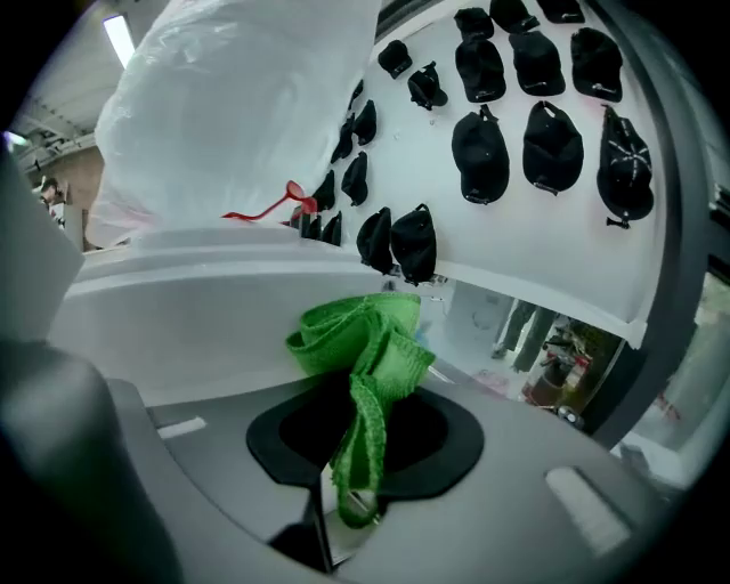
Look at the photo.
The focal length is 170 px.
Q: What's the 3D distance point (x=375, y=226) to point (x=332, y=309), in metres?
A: 0.595 m.
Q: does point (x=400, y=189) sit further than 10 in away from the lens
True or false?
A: True.
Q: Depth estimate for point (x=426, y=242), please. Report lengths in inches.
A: 18.8 in.
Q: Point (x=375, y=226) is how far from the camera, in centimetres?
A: 64.2 cm.
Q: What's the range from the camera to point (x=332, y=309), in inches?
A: 4.2 in.
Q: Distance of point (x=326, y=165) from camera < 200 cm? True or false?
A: True.
